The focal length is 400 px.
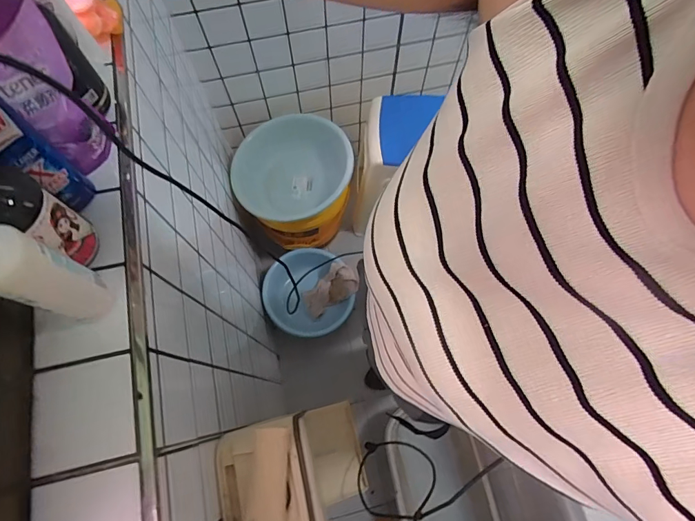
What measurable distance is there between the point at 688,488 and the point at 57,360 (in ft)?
1.636

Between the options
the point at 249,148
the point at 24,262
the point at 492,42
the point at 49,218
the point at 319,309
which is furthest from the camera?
the point at 319,309

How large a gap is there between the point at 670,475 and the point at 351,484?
739 mm

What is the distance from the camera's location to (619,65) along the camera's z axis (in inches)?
5.99

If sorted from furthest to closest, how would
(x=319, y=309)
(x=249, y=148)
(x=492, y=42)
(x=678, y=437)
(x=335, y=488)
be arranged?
(x=319, y=309)
(x=249, y=148)
(x=335, y=488)
(x=492, y=42)
(x=678, y=437)

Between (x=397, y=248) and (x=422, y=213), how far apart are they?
27 millimetres

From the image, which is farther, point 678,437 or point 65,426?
point 65,426

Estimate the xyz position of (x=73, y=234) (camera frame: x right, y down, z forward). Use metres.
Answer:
(-0.273, -0.026, 0.399)

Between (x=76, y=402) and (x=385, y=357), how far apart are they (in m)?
0.314

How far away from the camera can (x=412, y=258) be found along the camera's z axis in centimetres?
22.7

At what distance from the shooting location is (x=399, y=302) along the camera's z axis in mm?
244

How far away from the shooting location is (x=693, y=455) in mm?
143

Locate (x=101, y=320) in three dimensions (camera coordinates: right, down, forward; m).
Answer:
(-0.261, 0.063, 0.425)

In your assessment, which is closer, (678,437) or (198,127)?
(678,437)

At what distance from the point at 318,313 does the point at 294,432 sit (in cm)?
76.1

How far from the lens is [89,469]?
0.382 metres

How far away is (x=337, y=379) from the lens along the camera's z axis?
50.20 inches

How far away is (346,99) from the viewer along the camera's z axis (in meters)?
1.241

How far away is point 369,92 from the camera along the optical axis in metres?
1.206

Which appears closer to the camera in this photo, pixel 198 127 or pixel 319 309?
pixel 198 127

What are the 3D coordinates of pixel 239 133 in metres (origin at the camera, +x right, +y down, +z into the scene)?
(-0.338, -0.398, 1.256)

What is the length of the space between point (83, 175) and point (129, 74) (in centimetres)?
17.8

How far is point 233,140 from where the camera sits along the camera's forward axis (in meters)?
1.272
